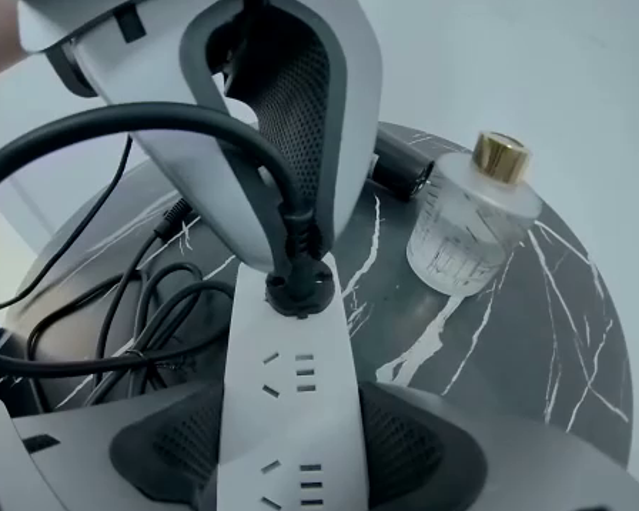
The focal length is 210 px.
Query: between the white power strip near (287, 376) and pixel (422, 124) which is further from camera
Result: pixel (422, 124)
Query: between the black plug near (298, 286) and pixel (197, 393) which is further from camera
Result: the black plug near (298, 286)
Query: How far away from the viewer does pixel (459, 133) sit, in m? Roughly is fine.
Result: 0.36 m
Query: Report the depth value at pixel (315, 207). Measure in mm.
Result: 72 mm
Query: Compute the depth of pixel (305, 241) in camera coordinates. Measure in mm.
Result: 77 mm
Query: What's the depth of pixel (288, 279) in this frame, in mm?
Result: 90 mm
